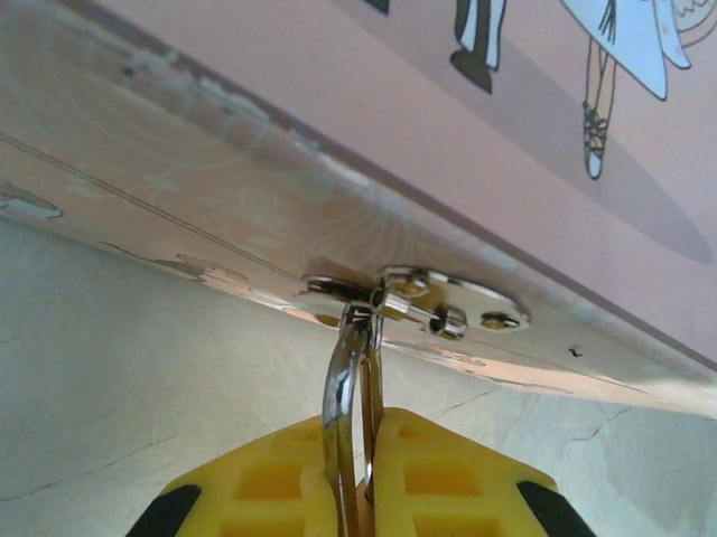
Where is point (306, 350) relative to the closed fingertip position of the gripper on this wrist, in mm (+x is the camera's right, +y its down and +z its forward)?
(-15, -10, 45)

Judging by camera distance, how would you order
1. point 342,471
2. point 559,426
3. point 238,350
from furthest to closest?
point 559,426
point 238,350
point 342,471

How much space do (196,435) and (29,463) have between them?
0.037 metres

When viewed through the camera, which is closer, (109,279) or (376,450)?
(376,450)

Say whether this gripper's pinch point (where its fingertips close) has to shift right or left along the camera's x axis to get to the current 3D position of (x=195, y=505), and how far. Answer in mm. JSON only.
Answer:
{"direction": "left", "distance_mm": 22}

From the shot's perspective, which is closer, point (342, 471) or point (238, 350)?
point (342, 471)

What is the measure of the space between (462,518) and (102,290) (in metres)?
0.097

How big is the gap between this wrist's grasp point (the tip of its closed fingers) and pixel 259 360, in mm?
47

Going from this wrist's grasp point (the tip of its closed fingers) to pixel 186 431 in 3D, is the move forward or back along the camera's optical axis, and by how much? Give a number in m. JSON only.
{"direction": "forward", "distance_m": 0.025}

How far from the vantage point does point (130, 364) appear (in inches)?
4.40

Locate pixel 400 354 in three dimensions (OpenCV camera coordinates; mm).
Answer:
(17, 30, 156)

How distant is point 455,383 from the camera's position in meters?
0.169

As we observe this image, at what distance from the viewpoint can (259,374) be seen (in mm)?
129

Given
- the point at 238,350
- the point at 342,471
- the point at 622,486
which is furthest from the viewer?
the point at 622,486

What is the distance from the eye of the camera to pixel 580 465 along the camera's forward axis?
206mm

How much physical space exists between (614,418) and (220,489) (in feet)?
0.747

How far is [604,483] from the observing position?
0.705 feet

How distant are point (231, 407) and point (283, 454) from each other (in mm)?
58

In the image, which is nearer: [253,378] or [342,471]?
[342,471]

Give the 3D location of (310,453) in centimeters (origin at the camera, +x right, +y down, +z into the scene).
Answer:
(-0.7, 3.0, 7.2)

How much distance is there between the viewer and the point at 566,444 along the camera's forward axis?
20.2cm

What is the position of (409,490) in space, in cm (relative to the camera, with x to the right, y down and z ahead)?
(0.9, 3.4, 6.8)

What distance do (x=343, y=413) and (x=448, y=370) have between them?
11.2 centimetres

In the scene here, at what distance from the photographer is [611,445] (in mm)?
220

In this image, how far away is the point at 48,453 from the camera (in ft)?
0.333

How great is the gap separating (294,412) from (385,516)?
8.2 centimetres

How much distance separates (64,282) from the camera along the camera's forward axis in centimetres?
10.6
